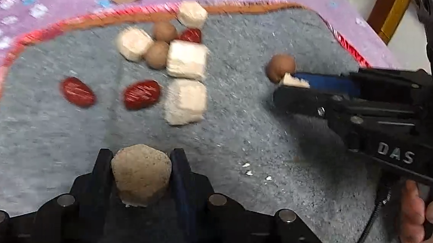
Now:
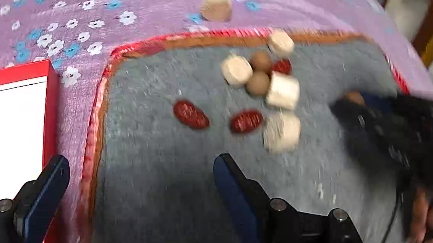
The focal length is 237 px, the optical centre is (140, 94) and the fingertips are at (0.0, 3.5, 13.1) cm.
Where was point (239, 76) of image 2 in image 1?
[135, 48]
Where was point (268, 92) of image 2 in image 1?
[167, 61]
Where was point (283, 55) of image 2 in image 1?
[193, 24]
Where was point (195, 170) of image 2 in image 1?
[78, 150]
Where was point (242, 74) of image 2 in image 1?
[138, 46]
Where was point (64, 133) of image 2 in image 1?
out of view
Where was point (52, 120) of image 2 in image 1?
out of view
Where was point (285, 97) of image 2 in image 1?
[189, 65]
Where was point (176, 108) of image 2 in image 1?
[64, 88]
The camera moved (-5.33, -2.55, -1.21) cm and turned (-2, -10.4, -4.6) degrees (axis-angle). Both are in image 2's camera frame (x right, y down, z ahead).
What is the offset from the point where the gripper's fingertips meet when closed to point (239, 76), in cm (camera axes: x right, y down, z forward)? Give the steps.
In image 1: (135, 48)
Lens distortion: too large to triangulate
Depth by eye ≈ 18.9 cm
Right of the camera ≈ 8.4 cm
Down from the camera ≈ -1.5 cm
From the fingertips = (right, down, depth) − fingertips = (8.4, -1.5, 18.9) − (0.0, 3.5, 13.1) = (8.4, -5.0, 5.8) cm
Between the fingers? no
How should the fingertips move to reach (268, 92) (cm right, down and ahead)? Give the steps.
In image 1: (167, 61)
Lens distortion: too large to triangulate
Depth by eye ≈ 18.1 cm
Right of the camera ≈ 10.9 cm
Down from the camera ≈ -0.2 cm
From the fingertips = (right, down, depth) − fingertips = (10.9, -0.2, 18.1) − (0.0, 3.5, 13.1) = (10.9, -3.7, 5.0) cm
Between the fingers? no
